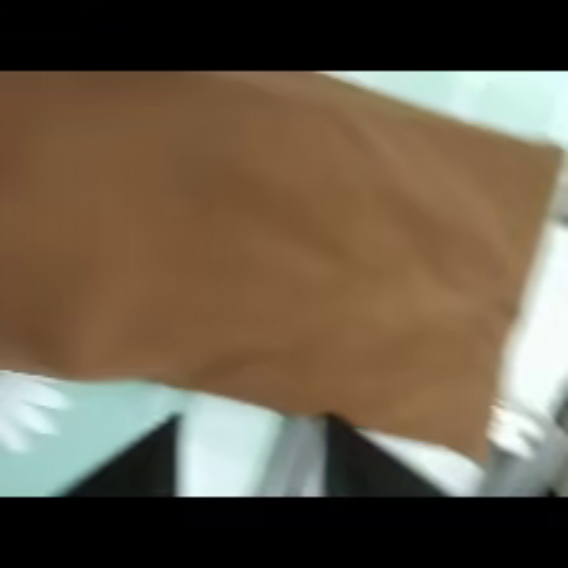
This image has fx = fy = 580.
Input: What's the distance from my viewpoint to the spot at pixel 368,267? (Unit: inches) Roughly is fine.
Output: 14in
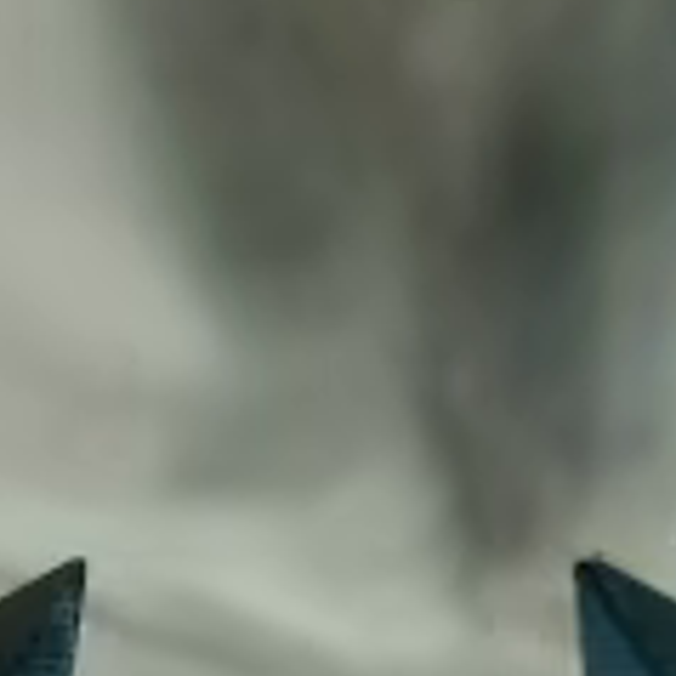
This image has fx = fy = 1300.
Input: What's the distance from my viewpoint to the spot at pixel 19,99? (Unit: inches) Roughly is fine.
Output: 7in
